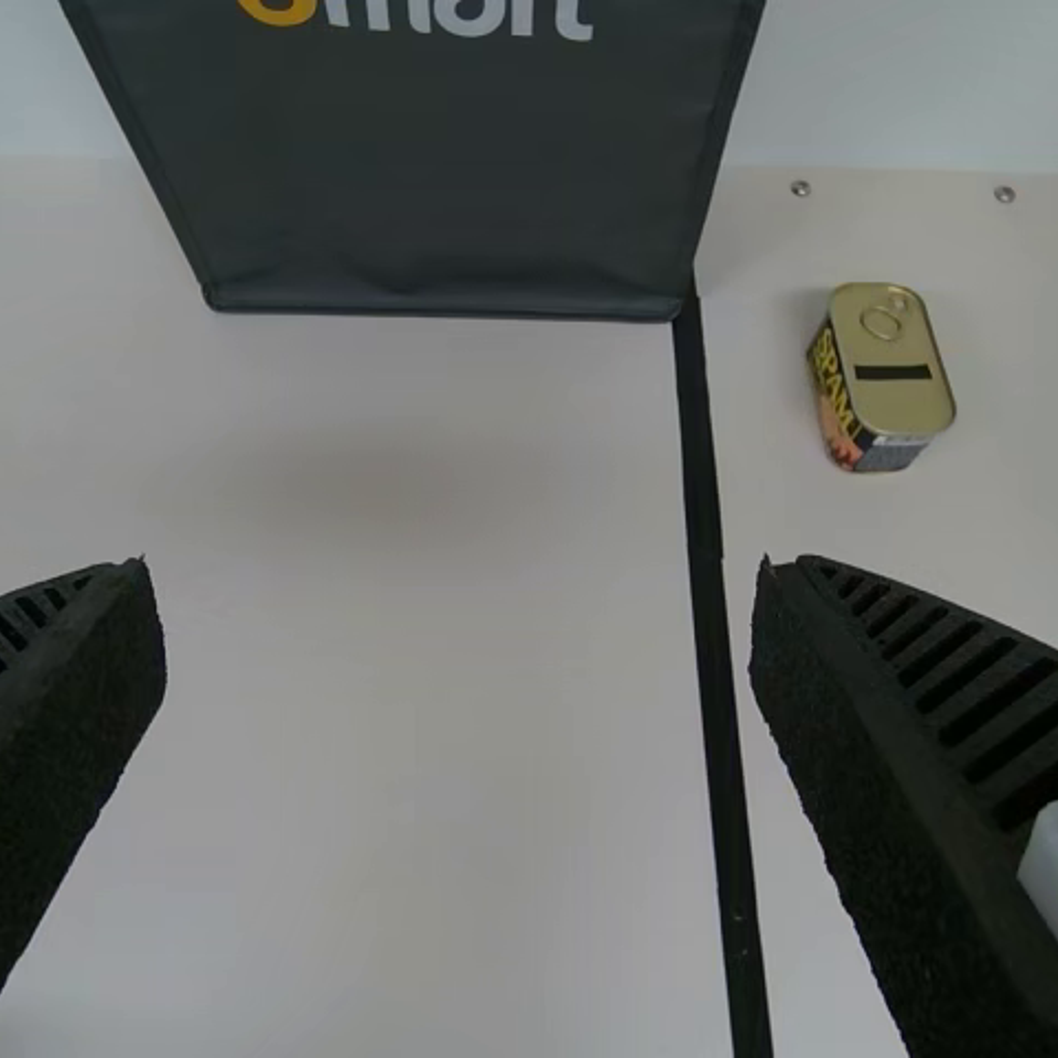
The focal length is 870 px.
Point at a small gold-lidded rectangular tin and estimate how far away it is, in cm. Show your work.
Location: (873, 358)
Endpoints: (861, 283), (898, 467)
Size in pixels = √((898 − 861)² + (467 − 283)²) = 188 px
Real size ≈ 10.7 cm
Depth = focal length × real size / size in pixels = 870 × 10.7 / 188 = 49.5 cm
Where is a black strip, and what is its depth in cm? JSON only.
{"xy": [691, 384], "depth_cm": 51.3}
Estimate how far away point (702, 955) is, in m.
0.386
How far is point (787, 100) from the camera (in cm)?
54.5
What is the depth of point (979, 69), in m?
0.524
